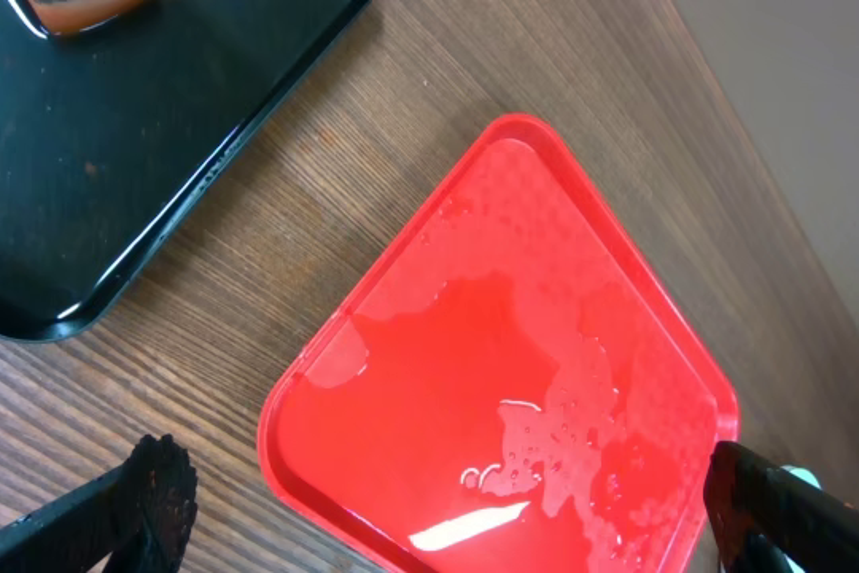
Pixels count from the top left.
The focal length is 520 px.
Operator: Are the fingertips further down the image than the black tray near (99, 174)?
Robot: yes
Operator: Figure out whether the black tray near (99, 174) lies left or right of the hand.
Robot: left
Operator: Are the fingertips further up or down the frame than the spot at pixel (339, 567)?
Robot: up
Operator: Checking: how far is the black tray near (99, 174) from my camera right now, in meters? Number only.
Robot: 0.236
